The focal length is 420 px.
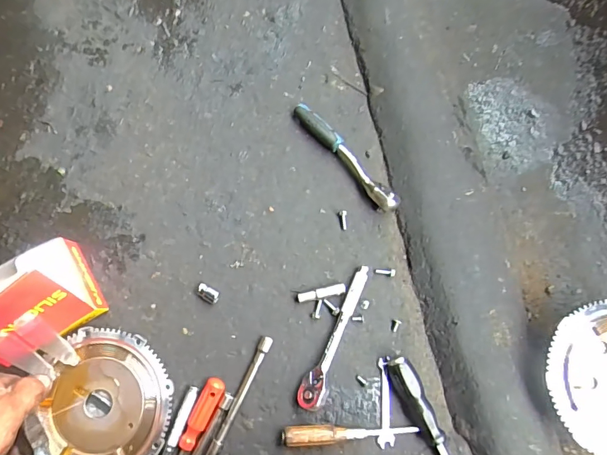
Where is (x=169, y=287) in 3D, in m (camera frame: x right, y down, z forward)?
(-0.185, 0.084, 0.571)

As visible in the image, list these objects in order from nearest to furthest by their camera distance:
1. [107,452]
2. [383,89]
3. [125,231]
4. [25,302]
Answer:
[25,302] < [107,452] < [125,231] < [383,89]

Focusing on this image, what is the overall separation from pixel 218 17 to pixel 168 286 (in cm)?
43.5

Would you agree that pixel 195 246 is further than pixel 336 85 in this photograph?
No

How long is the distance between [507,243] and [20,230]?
689 mm

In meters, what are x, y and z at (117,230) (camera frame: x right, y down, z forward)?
(-0.265, 0.004, 0.582)

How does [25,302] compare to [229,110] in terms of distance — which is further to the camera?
[229,110]

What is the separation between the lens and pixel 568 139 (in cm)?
67.5

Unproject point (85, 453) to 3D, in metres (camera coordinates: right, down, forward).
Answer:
(-0.265, 0.275, 0.493)

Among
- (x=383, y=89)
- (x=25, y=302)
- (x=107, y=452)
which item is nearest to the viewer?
(x=25, y=302)

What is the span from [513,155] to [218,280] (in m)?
0.473

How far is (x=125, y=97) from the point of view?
626 mm

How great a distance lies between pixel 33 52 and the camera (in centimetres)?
62.4

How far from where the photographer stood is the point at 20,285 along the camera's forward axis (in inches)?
16.98

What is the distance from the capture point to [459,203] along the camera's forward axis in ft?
1.968

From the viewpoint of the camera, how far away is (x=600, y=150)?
0.677 m

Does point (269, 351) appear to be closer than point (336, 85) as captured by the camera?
Yes

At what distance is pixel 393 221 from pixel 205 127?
311mm

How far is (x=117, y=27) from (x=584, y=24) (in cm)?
75.7

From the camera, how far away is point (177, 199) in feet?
1.962

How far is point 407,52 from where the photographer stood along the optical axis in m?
0.646

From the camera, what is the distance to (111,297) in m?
0.562

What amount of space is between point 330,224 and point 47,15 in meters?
0.557
